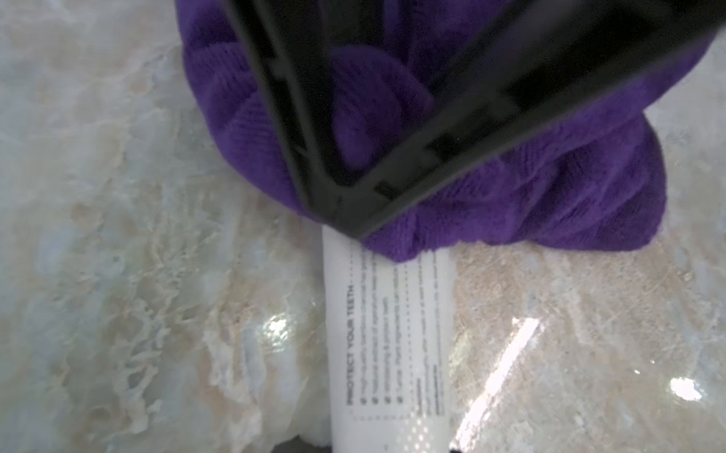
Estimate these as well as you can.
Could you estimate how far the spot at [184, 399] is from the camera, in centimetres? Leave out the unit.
9.8
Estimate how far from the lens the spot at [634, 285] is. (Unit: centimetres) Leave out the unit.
12.0
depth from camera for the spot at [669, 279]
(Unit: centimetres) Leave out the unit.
12.2
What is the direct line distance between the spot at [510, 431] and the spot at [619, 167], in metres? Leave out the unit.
0.078
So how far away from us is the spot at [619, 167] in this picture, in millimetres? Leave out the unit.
92
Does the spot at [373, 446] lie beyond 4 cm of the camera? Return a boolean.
true
